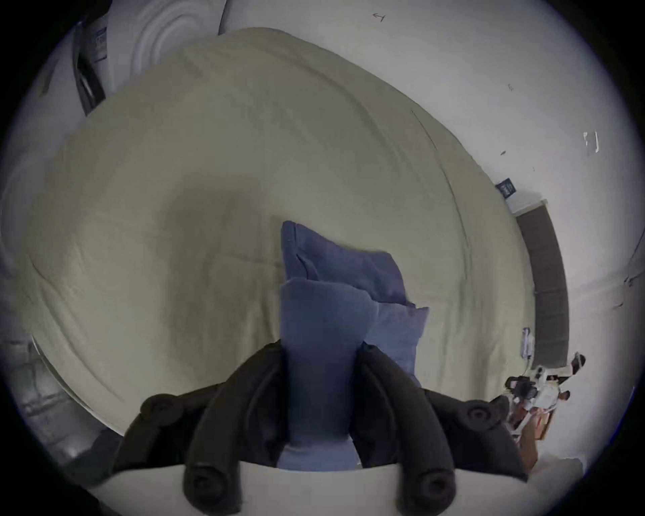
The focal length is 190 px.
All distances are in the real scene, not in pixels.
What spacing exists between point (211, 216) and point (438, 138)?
0.755 m

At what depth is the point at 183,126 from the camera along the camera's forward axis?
172mm

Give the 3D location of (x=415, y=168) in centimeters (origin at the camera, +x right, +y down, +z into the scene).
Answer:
(19.7, -19.2, 34.6)

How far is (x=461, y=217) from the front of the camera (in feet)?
1.260

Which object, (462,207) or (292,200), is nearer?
(292,200)

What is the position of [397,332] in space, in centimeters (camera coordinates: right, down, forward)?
(9.6, 9.5, 22.2)

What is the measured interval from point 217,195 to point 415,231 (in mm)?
287

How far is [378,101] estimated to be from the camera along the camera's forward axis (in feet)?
1.308

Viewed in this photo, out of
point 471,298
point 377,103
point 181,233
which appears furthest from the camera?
point 377,103

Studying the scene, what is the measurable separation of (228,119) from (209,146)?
0.200 feet

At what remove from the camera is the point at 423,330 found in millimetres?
248

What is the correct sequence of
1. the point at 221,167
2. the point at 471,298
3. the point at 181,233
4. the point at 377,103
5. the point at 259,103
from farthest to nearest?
the point at 377,103 → the point at 471,298 → the point at 259,103 → the point at 221,167 → the point at 181,233

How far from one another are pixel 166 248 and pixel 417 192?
0.392 m

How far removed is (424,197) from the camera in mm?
325

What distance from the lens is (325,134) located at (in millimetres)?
262

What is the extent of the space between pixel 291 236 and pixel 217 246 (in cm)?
7.7

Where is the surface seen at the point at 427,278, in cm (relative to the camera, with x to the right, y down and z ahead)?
(16.5, 3.1, 27.2)

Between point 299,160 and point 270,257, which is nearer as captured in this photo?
point 270,257

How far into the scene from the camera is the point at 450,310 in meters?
0.282

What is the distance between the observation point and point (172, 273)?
0.141m

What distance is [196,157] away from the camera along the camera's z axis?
0.572ft

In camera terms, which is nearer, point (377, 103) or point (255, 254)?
point (255, 254)

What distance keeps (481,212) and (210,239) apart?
739 millimetres
